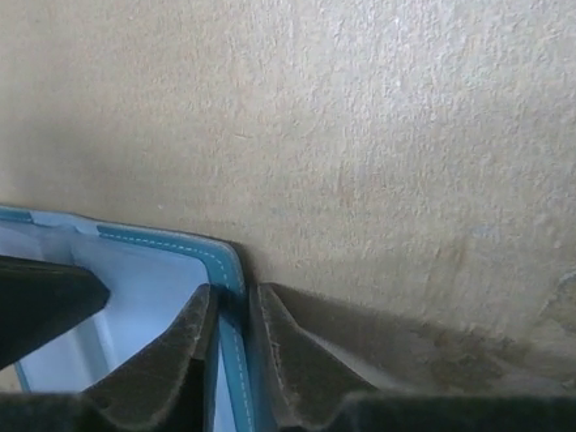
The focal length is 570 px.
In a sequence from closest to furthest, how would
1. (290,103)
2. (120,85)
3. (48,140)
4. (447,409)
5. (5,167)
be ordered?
1. (447,409)
2. (290,103)
3. (120,85)
4. (48,140)
5. (5,167)

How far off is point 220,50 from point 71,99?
0.062 m

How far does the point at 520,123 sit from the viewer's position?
100 mm

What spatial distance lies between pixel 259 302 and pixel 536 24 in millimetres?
75

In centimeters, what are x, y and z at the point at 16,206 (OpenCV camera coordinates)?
(-10.5, -0.4, 21.1)

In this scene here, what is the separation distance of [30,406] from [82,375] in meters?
0.201

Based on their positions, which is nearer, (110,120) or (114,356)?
(110,120)

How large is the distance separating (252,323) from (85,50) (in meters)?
0.088

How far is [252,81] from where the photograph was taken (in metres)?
0.128

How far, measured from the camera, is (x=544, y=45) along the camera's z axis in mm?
94

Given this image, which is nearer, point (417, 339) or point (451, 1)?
point (451, 1)

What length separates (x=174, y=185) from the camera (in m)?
0.155

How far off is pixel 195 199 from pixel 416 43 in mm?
72

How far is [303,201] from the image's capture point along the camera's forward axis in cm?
13.2

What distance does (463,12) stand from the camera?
0.323 feet

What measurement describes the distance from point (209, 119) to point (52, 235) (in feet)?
0.293

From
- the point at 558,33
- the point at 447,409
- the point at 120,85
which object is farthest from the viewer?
the point at 120,85

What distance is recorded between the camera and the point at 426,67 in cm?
10.5

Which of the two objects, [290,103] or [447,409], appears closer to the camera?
[447,409]

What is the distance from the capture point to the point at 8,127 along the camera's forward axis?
0.194 m

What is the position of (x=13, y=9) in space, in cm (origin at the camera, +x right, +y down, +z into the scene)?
(-8.4, -6.3, 16.8)

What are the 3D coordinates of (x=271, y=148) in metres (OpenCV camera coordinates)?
(-0.004, -0.016, 0.132)

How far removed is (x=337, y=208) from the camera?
127 mm
